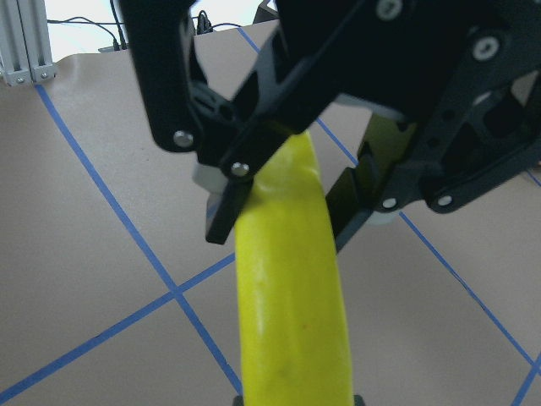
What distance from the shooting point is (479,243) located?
0.700 m

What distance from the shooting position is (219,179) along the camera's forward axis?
13.4 cm

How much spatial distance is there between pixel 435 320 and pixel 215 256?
0.340 meters

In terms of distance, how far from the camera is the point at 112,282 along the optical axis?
45.9cm

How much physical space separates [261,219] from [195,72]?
0.055 meters

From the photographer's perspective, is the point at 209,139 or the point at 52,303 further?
the point at 52,303

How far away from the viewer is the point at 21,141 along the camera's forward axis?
1.680 ft

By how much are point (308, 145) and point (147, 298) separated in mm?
368

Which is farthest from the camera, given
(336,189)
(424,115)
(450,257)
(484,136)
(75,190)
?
(450,257)

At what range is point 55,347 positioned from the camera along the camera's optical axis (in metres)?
0.407

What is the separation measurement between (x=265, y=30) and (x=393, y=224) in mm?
479

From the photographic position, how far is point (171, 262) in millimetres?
495

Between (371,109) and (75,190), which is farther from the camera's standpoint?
(75,190)

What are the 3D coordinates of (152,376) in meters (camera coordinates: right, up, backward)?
(-0.127, -0.185, -0.422)

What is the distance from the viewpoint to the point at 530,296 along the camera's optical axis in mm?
672

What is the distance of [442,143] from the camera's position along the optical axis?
114 mm

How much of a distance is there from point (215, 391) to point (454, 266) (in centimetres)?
43.7

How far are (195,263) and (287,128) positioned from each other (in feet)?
1.377

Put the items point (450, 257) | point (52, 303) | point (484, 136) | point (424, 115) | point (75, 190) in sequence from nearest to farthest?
point (424, 115), point (484, 136), point (52, 303), point (75, 190), point (450, 257)

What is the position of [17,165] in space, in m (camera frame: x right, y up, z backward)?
(-0.319, 0.049, -0.493)

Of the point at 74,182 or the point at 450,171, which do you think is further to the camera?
the point at 74,182

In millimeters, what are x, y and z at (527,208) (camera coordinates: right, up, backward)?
(523, -8, -798)

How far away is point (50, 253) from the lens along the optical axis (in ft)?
1.485
